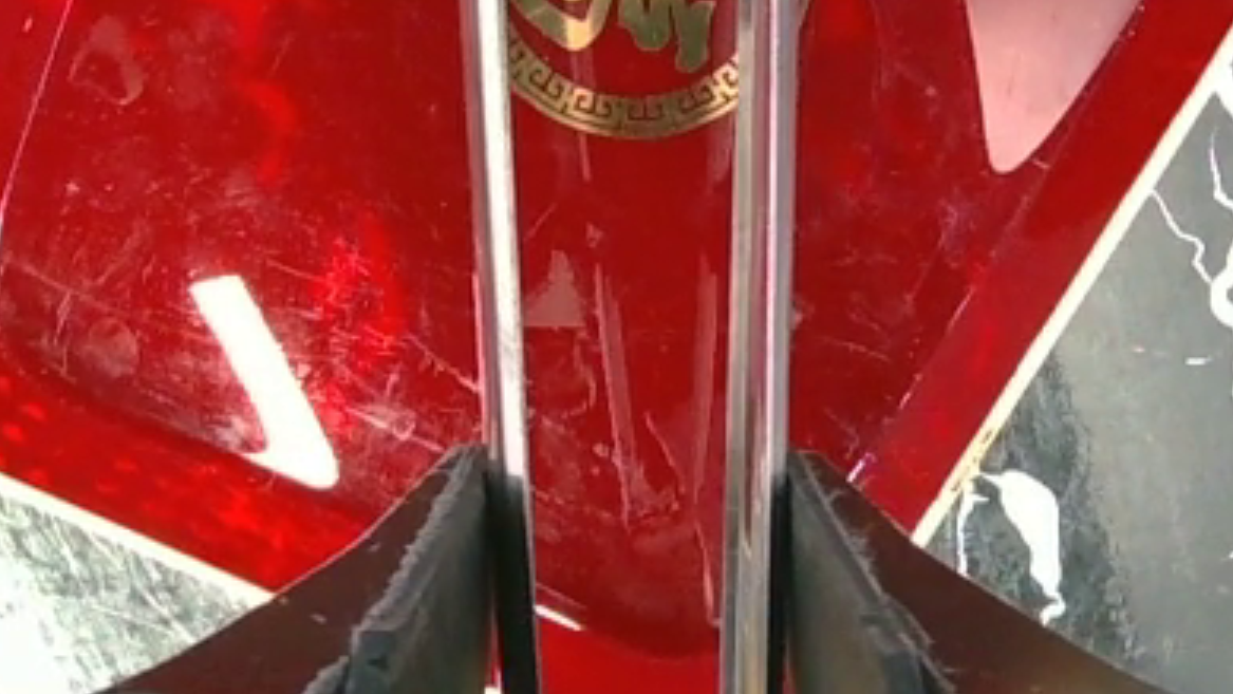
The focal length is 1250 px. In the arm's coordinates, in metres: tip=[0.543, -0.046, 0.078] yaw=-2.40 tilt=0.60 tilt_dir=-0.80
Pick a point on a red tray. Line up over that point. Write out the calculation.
Red tray: pixel (175, 293)
Where the gripper would land: (647, 331)
Error right in the picture ≈ -0.080 m
Error up in the picture ≈ 0.007 m
Picture right, in the arm's axes = (cos(yaw), sin(yaw)) = (cos(-2.40), sin(-2.40)) = (-0.737, -0.675)
Picture up, in the arm's axes = (-sin(yaw), cos(yaw)) = (0.675, -0.737)
Move = error right × picture right + error up × picture up = -0.080 × (-0.737, -0.675) + 0.007 × (0.675, -0.737) = (0.064, 0.049) m
Goal = tip + move = (0.543, -0.046) + (0.064, 0.049) = (0.607, 0.003) m
Distance to move = √(0.064² + 0.049²) = 0.081 m
Lined up before the move (within 0.02 m)? 0.081 ≥ 0.02, so no
